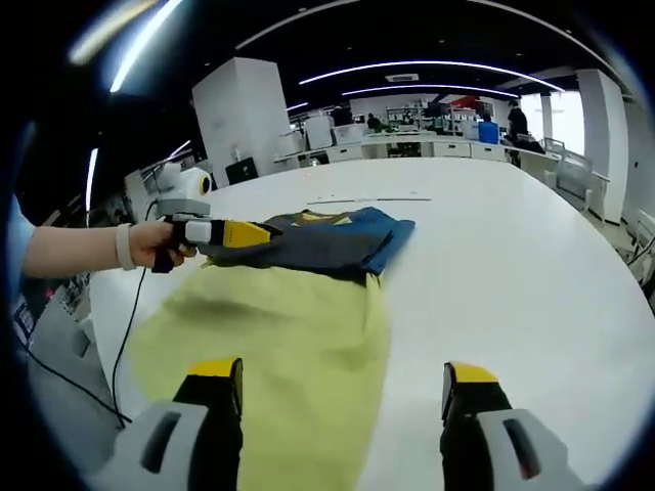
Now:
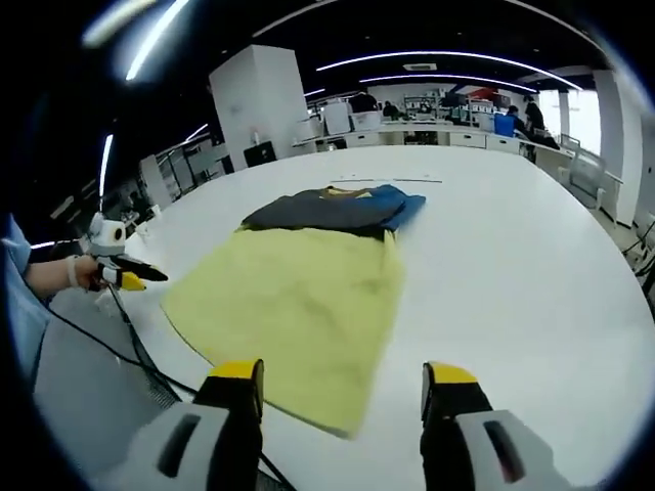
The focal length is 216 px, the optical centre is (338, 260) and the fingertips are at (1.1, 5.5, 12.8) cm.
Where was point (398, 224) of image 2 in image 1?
[384, 262]
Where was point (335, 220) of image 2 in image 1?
[308, 257]
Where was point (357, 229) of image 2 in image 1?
[334, 271]
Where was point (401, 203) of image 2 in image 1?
[388, 232]
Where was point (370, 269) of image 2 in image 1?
[351, 326]
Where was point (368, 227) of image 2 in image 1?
[348, 269]
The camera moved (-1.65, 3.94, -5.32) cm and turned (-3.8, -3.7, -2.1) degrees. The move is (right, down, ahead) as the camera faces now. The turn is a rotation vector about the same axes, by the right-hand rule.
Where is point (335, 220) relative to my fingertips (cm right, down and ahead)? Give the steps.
Same point in image 1: (308, 257)
Lens distortion: small
With the camera's turn undone = (308, 257) rotated by (3.8, 3.7, 2.1) degrees = (322, 242)
Disparity in y = 242 - 220 = 22 px
Pixels from centre = 242 - 260 = -18 px
Depth = (focal length * move down - pixels from centre * move ahead) / disparity = (216 * 3.94 - (-18) * (-5.32)) / 22 = (851.04 - 95.76) / 22 = 755.28 / 22 = 34.3 cm
Right of the camera: about -0.6 cm
Down from the camera: about -6.5 cm
From the fingertips = (right, down, depth) - fingertips = (-0.6, -6.5, 34.3) - (1.1, 5.5, 12.8) = (-1.7, -12.0, 21.5) cm
Between the fingers? no
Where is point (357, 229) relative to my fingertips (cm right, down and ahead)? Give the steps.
Same point in image 1: (334, 271)
Lens distortion: small
With the camera's turn undone = (334, 271) rotated by (3.8, 3.7, 2.1) degrees = (348, 257)
Disparity in y = 257 - 229 = 28 px
Pixels from centre = 257 - 260 = -3 px
Depth = (focal length * move down - pixels from centre * move ahead) / disparity = (216 * 3.94 - (-3) * (-5.32)) / 28 = (851.04 - 15.96) / 28 = 835.08 / 28 = 29.8 cm
Right of the camera = (x - centre x) * depth / focal length = (357 - 338) * 29.8 / 216 = 2.6 cm
Down from the camera = (y - centre y) * depth / focal length = (229 - 260) * 29.8 / 216 = -4.3 cm
From the fingertips = (right, down, depth) - fingertips = (2.6, -4.3, 29.8) - (1.1, 5.5, 12.8) = (1.5, -9.8, 17.0) cm
Between the fingers? no
